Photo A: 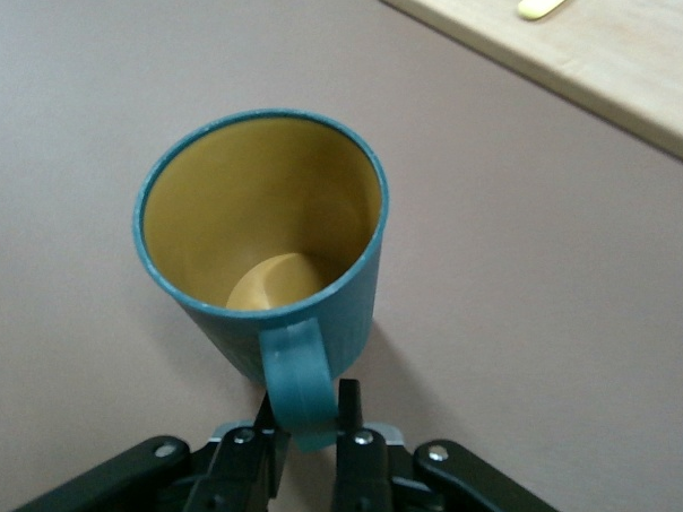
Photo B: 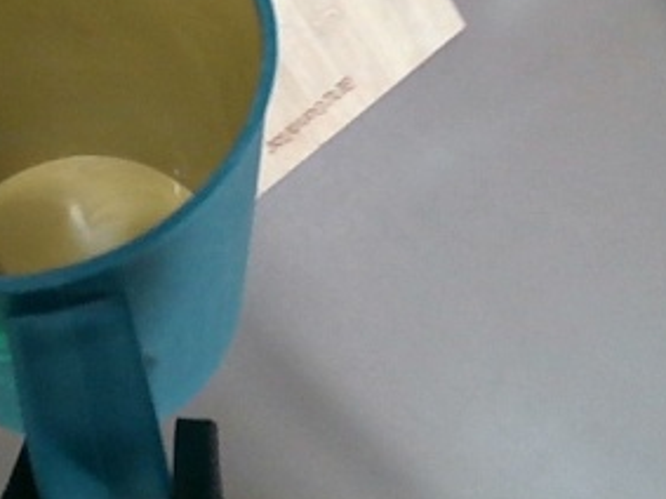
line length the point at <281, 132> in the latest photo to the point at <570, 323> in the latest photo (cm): 32.6
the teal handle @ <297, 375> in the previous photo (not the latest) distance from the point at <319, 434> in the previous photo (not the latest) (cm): 2.4
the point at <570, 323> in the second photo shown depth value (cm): 79.2
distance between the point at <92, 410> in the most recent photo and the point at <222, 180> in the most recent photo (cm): 3.5
